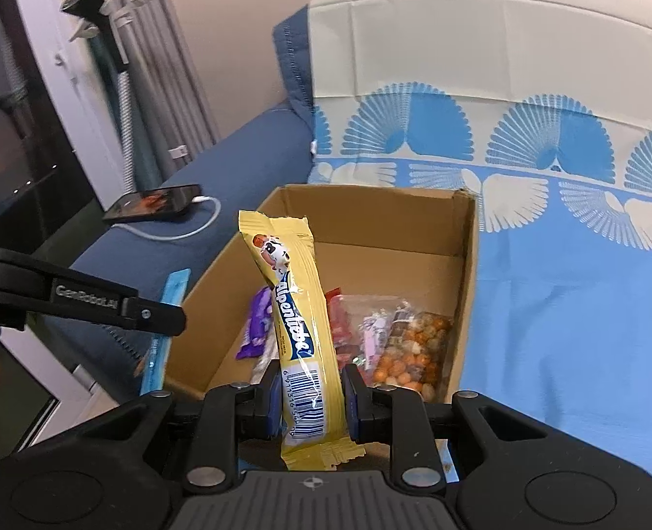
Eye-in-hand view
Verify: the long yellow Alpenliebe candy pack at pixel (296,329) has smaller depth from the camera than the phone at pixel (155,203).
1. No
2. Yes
2. Yes
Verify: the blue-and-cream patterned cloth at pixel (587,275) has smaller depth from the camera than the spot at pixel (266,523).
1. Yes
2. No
2. No
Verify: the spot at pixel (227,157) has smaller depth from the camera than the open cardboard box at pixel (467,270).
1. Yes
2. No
2. No
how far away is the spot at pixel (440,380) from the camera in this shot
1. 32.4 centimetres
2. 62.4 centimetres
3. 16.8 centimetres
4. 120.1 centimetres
1. 32.4 centimetres
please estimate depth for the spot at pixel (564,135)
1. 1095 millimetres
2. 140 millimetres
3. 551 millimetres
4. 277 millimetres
3. 551 millimetres
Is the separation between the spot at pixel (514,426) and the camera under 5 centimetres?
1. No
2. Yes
1. No
